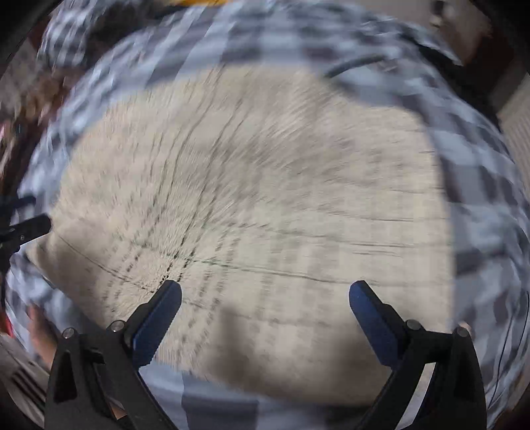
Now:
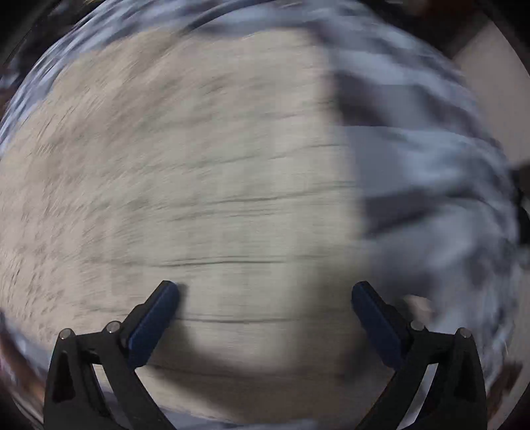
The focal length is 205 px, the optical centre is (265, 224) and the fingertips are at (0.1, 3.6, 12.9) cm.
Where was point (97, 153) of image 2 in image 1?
[279, 181]
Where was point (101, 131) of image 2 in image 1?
[285, 162]
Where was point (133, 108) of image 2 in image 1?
[318, 154]
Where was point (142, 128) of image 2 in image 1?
[325, 174]
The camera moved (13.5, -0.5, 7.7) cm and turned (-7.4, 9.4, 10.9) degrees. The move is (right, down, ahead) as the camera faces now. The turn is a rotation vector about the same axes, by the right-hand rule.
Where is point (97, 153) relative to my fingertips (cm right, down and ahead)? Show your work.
Same point in image 1: (279, 181)
Lens distortion: too large to triangulate
Depth ≈ 16.0 cm
Right of the camera ≈ -18.7 cm
Down from the camera ≈ -7.9 cm
Offset = (right, down, depth) - fingertips = (-18.7, -7.9, 16.0) - (0.1, 3.6, 12.9) = (-18.8, -11.5, 3.1) cm
Between the fingers? no
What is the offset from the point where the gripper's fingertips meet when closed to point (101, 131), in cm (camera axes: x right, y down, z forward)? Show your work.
Same point in image 1: (285, 162)
Lens distortion: too large to triangulate
Depth ≈ 16.8 cm
Right of the camera ≈ -19.9 cm
Down from the camera ≈ -11.3 cm
Offset = (right, down, depth) - fingertips = (-19.9, -11.3, 16.8) - (0.1, 3.6, 12.9) = (-20.0, -14.9, 3.9) cm
Between the fingers? no
